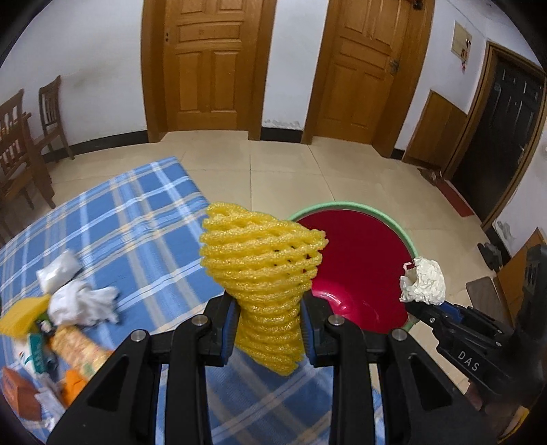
Prompt: How far from the camera would you say the crumpled paper ball @ (424,285) is?
Response: 13 cm

Prompt: which of point (336,90) and the blue plaid tablecloth @ (137,219) does the camera see from farther away
Response: Point (336,90)

Prompt: depth check: point (238,127) vs point (412,201), which is farther
Response: Point (238,127)

Prompt: Compute the depth of point (206,157) in camera coordinates.
Response: 139 cm

Prompt: which is nearer, point (170,89) or point (396,174)
Response: Point (170,89)

Prompt: Work out how far point (257,78) is from the camera's viewpoint.
Response: 127 cm

